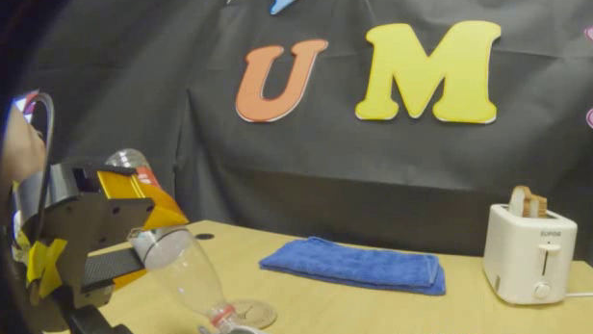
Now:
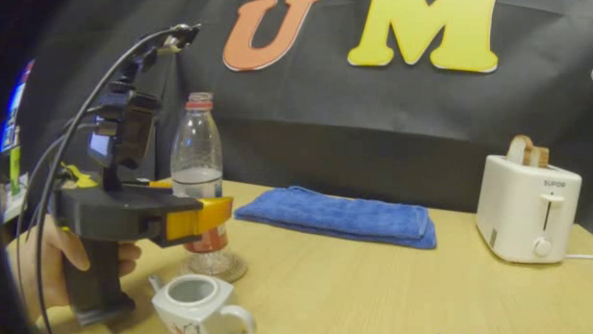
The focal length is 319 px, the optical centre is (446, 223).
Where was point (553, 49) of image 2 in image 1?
[548, 95]
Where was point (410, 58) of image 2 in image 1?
[414, 111]
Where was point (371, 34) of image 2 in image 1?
[375, 87]
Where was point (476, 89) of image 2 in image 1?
[477, 140]
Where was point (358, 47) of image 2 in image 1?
[364, 101]
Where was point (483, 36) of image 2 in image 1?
[481, 86]
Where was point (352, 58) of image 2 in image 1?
[360, 112]
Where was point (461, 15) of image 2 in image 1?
[459, 66]
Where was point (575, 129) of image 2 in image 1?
[574, 171]
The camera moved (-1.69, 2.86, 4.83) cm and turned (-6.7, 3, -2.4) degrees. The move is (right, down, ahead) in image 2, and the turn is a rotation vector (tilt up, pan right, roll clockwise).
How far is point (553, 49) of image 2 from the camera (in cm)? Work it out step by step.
In image 1: (548, 95)
Lens distortion: too large to triangulate
Depth ≈ 53.5 cm
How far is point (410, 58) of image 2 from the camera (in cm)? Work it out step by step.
In image 1: (414, 111)
Lens distortion: too large to triangulate
Depth ≈ 60.0 cm
